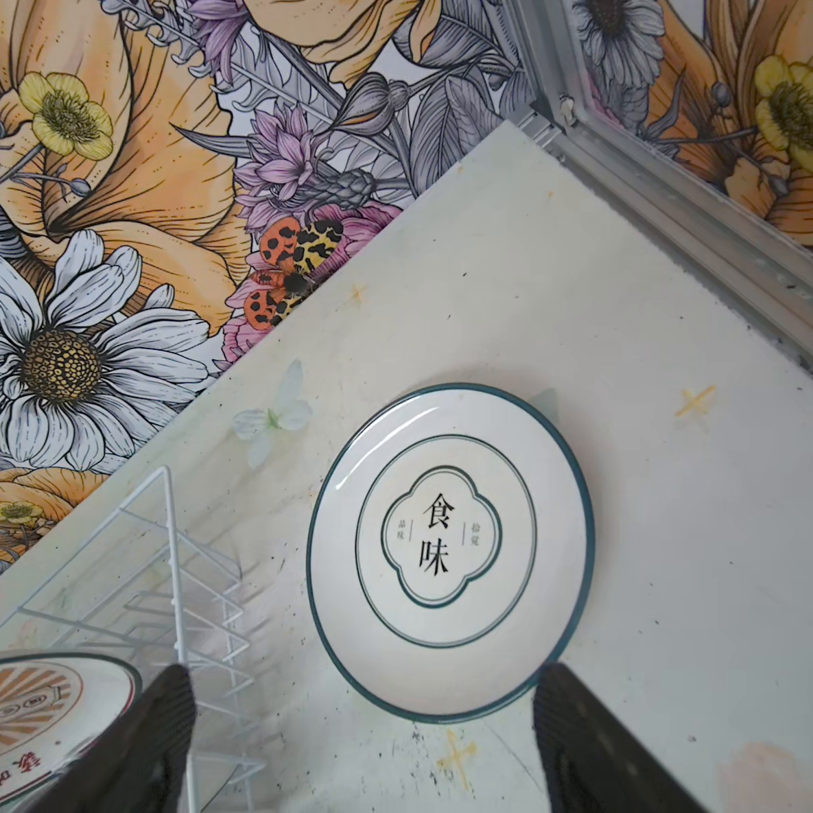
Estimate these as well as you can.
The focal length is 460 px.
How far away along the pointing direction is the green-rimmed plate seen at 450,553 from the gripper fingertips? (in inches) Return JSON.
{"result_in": 6.7}
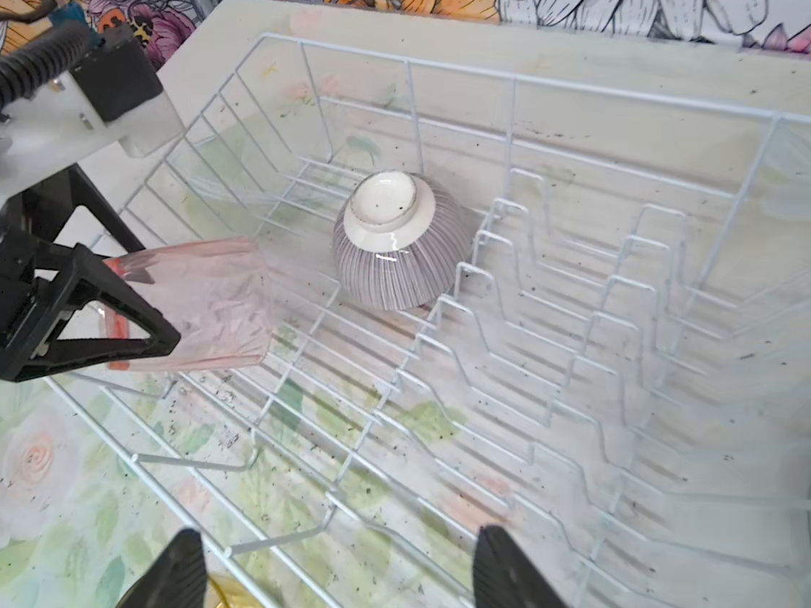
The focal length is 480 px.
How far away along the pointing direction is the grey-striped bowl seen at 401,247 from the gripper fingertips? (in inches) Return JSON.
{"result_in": 10.0}
